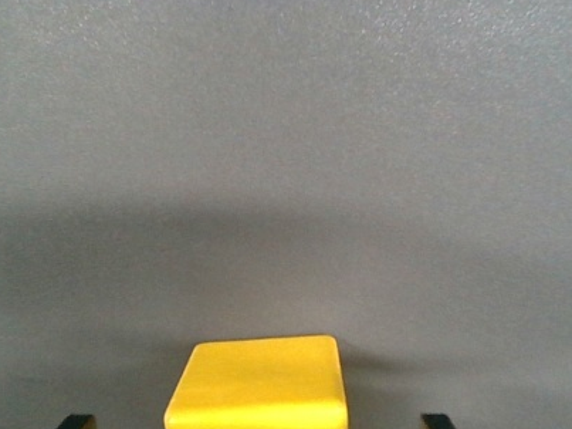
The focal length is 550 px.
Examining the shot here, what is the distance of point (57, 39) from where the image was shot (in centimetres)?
17.7

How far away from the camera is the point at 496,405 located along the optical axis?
196 millimetres

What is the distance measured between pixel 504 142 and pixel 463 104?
19 millimetres

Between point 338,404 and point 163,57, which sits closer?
point 338,404

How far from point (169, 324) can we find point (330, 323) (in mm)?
57

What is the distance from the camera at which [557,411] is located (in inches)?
7.73

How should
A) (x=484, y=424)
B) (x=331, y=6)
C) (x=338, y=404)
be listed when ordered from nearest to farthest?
(x=338, y=404), (x=331, y=6), (x=484, y=424)

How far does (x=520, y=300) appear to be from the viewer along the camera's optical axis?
19.0 cm

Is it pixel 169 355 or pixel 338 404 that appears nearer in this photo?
pixel 338 404

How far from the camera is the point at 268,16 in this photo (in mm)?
176

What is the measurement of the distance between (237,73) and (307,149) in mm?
33

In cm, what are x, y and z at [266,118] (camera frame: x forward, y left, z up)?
(18.1, 0.7, 3.1)

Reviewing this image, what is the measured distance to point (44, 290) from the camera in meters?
0.190

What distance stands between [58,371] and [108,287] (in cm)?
3.8

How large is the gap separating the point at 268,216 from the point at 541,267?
95mm

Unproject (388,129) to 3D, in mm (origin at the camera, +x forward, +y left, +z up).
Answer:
(181, -33, 27)

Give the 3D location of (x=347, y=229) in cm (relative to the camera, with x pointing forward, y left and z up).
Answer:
(18.6, -2.1, -0.5)

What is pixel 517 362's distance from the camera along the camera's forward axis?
0.635 feet

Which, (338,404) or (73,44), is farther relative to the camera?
(73,44)

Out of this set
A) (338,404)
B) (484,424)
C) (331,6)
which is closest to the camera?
(338,404)

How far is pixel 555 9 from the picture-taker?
175 millimetres

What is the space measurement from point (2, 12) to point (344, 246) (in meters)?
0.134

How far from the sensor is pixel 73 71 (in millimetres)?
179
